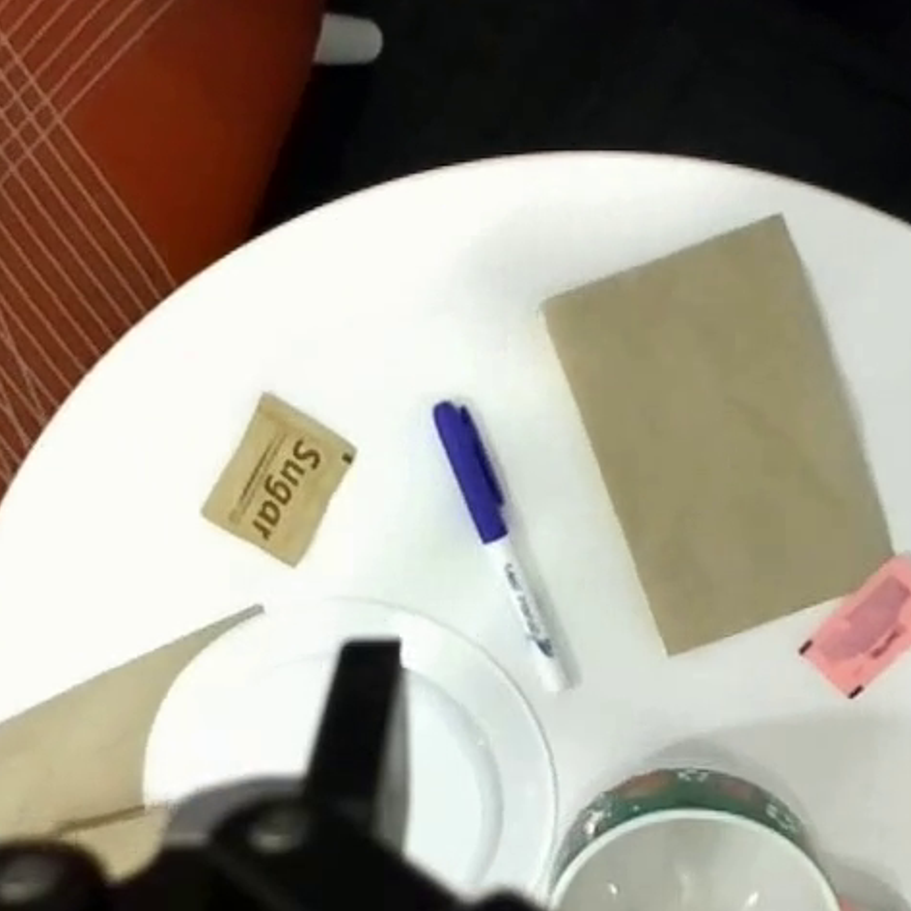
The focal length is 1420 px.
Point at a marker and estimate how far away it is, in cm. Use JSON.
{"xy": [477, 483], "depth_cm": 60.5}
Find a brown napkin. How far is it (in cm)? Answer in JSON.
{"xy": [691, 338], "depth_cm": 59.3}
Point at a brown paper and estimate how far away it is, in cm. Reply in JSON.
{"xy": [288, 464], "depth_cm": 61.6}
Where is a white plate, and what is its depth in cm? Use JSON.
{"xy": [238, 718], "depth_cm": 64.1}
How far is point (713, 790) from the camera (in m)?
0.565
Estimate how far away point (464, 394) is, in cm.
60.6
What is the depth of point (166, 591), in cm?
63.4
